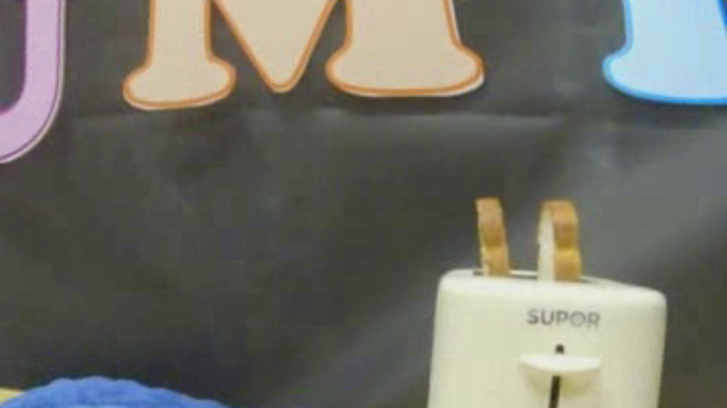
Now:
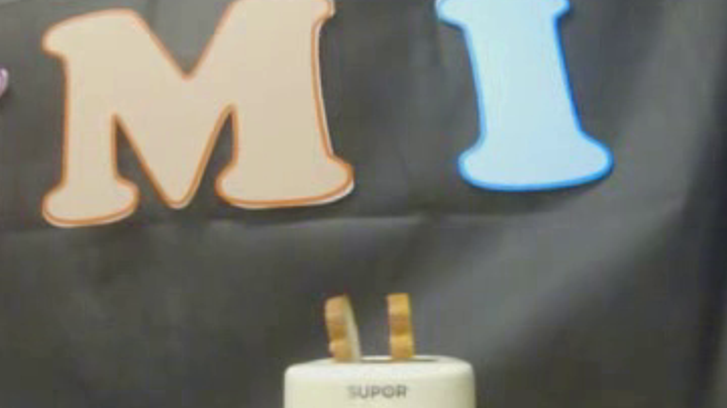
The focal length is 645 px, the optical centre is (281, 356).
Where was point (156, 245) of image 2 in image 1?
[254, 133]
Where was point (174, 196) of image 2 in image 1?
[277, 79]
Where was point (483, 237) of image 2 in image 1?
[628, 149]
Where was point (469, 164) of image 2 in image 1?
[614, 68]
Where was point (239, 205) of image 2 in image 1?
[351, 91]
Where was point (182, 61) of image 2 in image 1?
out of view
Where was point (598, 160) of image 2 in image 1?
out of view
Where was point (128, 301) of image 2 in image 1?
[221, 198]
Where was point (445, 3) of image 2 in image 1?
out of view
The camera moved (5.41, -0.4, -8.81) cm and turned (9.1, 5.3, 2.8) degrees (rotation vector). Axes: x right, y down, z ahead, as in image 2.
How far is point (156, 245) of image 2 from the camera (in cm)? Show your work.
In image 1: (254, 133)
Lens distortion: too large to triangulate
Estimated depth ≈ 76.4 cm
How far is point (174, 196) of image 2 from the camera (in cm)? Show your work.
In image 1: (277, 79)
Lens distortion: too large to triangulate
Estimated depth ≈ 74.6 cm
